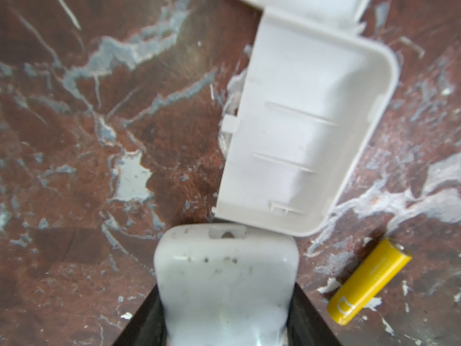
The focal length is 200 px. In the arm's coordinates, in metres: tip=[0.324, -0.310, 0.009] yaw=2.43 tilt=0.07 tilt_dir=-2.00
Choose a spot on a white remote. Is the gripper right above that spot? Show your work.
White remote: at (224, 296)
Spot straight below the gripper: (229, 296)
Gap right in the image ≈ -0.001 m
Gap up in the image ≈ 0.016 m
Image right, in the arm's axes = (cos(yaw), sin(yaw)) = (cos(2.43), sin(2.43)) = (-0.757, 0.653)
Image up, in the arm's axes = (-sin(yaw), cos(yaw)) = (-0.653, -0.757)
Move = gap right · image right + gap up · image up = -0.001 · (-0.757, 0.653) + 0.016 · (-0.653, -0.757) = (-0.010, -0.013) m
Target = tip + move = (0.324, -0.310) + (-0.010, -0.013) = (0.314, -0.323) m
Distance to move = √((-0.010)² + (-0.013)²) = 0.016 m
Lined up (within 0.02 m)? 0.016 < 0.02, so yes
